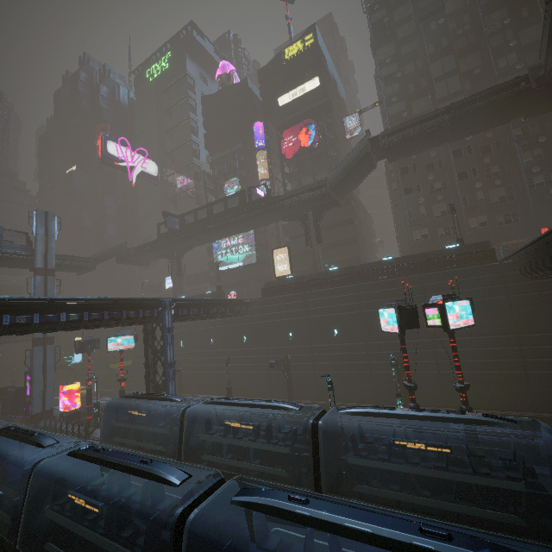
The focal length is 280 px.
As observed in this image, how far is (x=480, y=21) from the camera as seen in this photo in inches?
1319

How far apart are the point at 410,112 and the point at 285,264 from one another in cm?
3220

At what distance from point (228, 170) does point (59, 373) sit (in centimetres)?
5530

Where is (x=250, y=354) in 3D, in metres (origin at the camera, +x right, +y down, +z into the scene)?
(-3.21, 9.84, 34.78)

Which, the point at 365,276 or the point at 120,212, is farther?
the point at 120,212

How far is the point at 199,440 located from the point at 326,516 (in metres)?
13.0

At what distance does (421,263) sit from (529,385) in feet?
40.9

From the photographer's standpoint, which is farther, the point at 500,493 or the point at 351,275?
the point at 351,275

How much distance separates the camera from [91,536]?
8.32 meters

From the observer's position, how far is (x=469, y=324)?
14.4 m

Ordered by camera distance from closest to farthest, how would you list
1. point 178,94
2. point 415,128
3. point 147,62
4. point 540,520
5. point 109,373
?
point 540,520 < point 415,128 < point 109,373 < point 178,94 < point 147,62

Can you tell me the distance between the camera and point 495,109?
2567 cm

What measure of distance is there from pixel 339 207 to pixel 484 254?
22.4 metres

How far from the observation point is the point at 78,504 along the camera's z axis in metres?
8.74

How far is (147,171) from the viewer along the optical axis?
68062mm

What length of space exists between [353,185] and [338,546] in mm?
34179

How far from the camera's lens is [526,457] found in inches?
622

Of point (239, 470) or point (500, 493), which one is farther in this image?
point (239, 470)

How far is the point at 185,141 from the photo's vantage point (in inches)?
2630

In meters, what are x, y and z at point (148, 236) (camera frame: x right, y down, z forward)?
(-33.04, -10.19, 71.69)

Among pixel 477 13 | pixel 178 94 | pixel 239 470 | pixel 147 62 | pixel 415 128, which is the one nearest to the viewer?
pixel 239 470

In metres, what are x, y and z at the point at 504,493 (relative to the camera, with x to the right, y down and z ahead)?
(8.72, 8.30, 10.52)

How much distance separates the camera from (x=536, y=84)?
22.8 meters
